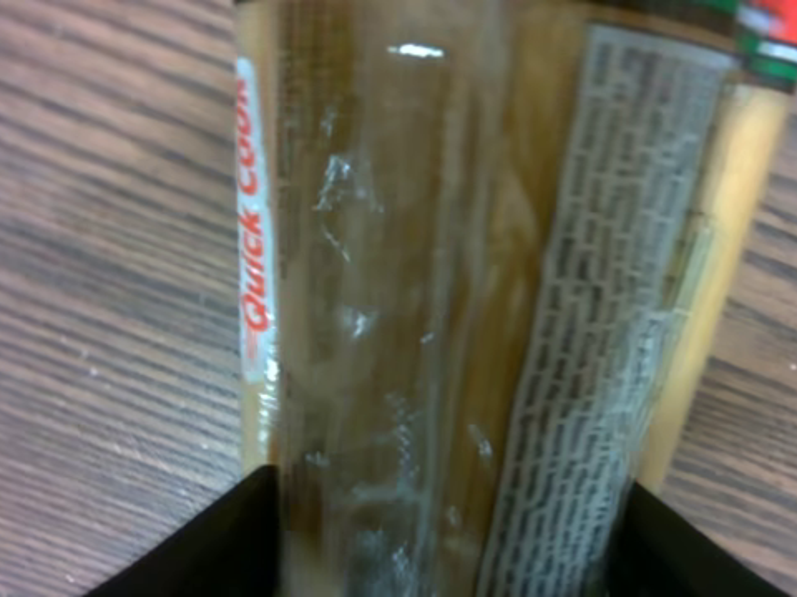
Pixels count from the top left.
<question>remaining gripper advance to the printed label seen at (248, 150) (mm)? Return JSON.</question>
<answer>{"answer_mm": 20}</answer>
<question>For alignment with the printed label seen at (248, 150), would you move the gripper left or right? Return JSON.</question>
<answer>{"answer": "left"}</answer>
